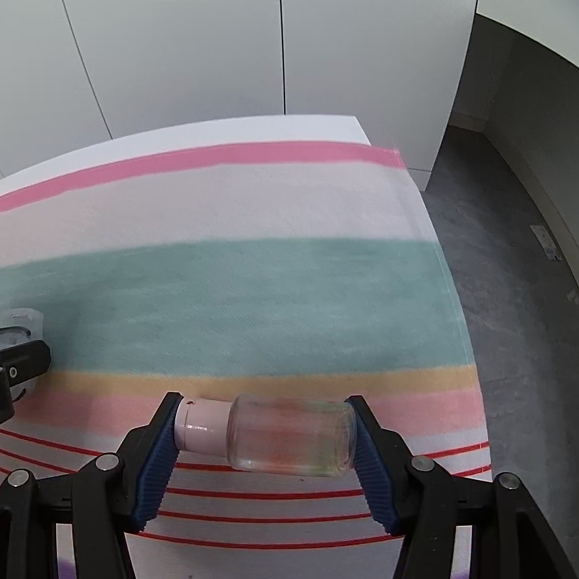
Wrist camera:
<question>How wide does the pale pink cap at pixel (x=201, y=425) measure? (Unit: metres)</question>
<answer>0.018 m</answer>
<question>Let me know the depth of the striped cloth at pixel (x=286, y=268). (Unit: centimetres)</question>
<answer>17.8 cm</answer>
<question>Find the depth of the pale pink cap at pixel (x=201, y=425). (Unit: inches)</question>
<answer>4.0 in</answer>
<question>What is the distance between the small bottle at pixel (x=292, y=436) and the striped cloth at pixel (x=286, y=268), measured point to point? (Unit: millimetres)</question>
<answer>101 mm</answer>
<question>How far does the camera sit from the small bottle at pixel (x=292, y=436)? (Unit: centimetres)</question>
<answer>10.3 cm</answer>
